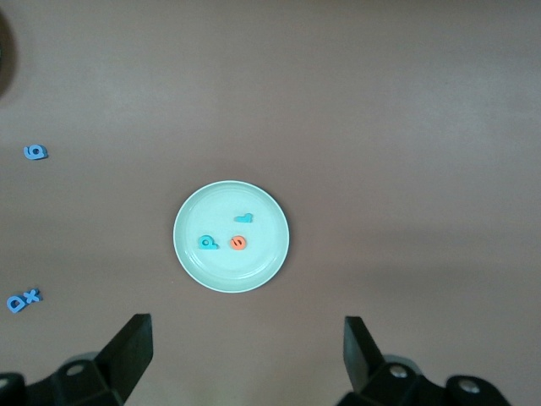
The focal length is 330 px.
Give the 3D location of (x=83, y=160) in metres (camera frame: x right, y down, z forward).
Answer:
(-0.331, -0.077, 0.568)

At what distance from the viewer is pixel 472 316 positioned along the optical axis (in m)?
0.600

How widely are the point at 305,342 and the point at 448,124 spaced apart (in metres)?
0.465

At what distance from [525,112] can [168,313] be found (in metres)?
0.717

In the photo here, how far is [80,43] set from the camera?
536 millimetres

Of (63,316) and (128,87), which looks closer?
(128,87)

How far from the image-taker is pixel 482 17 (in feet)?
1.699

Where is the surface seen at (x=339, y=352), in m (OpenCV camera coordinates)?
(0.127, 0.281, 0.618)

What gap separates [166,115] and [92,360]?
499mm

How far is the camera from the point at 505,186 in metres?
0.560

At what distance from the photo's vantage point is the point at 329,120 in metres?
0.549

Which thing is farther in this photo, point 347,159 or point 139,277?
point 139,277

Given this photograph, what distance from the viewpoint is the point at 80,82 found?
21.51 inches

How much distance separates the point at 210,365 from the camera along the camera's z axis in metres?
0.629

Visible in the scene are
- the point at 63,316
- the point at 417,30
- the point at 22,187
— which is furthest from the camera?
the point at 63,316

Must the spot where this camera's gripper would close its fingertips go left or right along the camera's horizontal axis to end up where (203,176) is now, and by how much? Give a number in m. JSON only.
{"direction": "left", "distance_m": 0.110}

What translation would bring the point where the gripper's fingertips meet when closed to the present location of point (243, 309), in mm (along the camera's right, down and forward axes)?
(-44, 135, 444)

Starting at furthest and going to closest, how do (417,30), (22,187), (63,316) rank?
(63,316), (22,187), (417,30)

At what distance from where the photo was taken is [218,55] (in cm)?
53.5

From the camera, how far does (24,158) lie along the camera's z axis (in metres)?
0.570

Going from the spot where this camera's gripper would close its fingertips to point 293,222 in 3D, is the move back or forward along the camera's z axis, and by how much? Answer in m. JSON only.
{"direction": "forward", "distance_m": 0.415}

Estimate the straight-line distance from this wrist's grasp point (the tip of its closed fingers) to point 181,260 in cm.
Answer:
43.5

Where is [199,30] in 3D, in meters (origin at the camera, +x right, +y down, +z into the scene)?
(-0.120, -0.284, 0.529)

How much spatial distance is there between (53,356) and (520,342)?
892 millimetres

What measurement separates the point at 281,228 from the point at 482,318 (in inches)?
16.18

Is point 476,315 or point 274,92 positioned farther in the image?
point 476,315

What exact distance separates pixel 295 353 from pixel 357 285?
17.8cm
